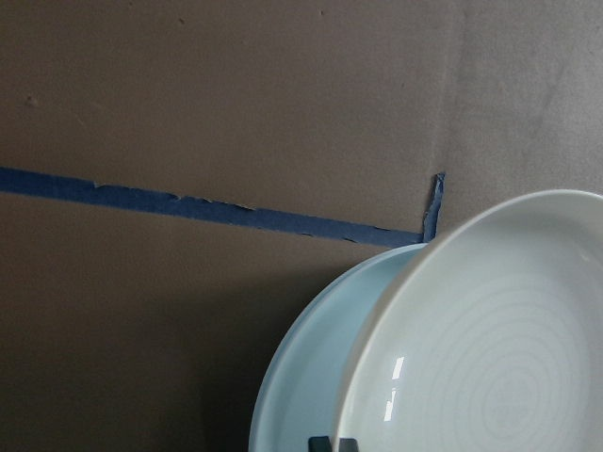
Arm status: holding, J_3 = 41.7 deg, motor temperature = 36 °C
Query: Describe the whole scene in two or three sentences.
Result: A glossy white dish with faint concentric rings is at the lower right, partly hiding a pale blue dish. They are seen against a plain brown surface marked with a strip of dark blue tape. A short piece of the same tape turns upward near the dishes, and the left side of the view is in shadow.
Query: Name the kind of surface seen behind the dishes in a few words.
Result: A plain brown surface with blue tape
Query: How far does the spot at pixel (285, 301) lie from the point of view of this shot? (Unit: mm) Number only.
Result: 217
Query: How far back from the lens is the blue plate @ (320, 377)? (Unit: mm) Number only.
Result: 212
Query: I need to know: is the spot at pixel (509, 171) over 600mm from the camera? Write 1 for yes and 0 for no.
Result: 0
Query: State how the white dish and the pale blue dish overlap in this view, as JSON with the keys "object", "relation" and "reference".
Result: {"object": "white dish", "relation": "partly covering", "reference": "pale blue dish"}
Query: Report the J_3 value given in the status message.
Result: J_3 is 41.7 deg.
